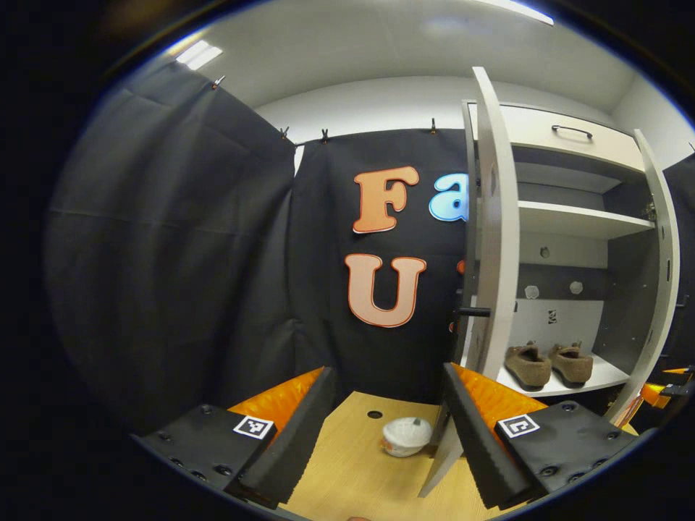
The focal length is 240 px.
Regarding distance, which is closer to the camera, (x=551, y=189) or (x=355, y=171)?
(x=551, y=189)

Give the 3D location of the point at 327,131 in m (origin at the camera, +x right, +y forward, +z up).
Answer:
(-0.136, 1.052, 0.770)

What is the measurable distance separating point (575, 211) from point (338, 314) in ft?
3.001

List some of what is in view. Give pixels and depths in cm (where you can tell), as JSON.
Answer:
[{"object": "cabinet", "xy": [568, 218], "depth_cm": 31.2}, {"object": "dark handle stub", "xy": [473, 312]}, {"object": "small white bowl", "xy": [407, 435], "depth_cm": 42.8}]

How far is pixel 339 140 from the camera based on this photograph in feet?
3.246

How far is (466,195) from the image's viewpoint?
74.4 centimetres

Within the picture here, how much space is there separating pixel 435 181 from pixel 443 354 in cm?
76.7

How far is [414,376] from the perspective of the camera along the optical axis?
2.673 ft

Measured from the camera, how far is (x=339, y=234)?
0.966m

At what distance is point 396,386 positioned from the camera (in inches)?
33.36

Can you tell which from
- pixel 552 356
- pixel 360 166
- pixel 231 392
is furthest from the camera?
pixel 360 166

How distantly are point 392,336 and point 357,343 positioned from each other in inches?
6.31

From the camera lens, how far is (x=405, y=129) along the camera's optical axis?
0.857 m

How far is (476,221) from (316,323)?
79.2 centimetres

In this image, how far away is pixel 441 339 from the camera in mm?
775

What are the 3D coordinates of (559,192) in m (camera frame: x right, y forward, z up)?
(0.670, 0.485, 0.261)

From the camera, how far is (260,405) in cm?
8.8

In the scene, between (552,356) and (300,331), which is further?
(300,331)
